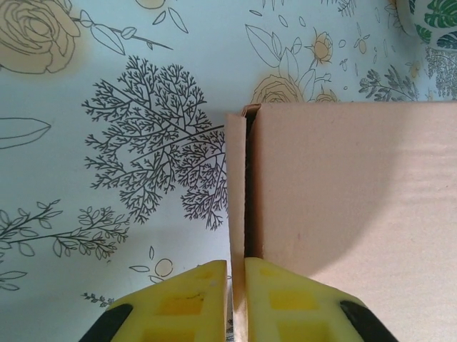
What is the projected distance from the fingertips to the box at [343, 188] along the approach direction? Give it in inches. 0.9
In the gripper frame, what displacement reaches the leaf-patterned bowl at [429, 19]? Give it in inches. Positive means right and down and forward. (5.4, -3.3, 5.9)
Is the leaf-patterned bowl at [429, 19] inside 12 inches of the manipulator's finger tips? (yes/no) Yes
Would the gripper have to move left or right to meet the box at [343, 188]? right
